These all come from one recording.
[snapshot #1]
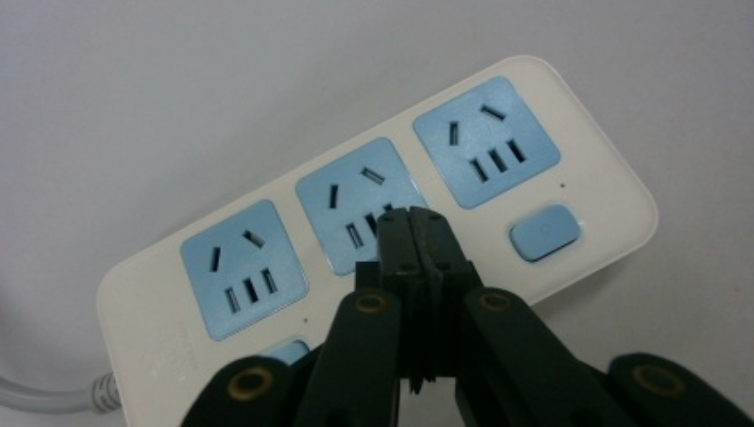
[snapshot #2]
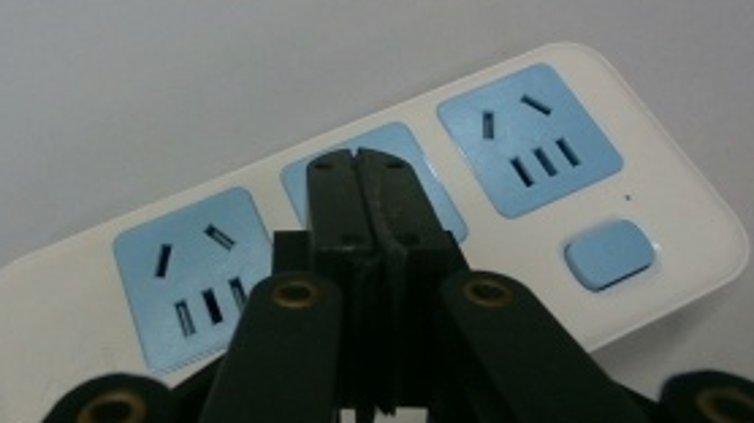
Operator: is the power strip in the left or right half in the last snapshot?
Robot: right
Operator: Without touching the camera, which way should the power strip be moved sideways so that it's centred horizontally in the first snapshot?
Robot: left
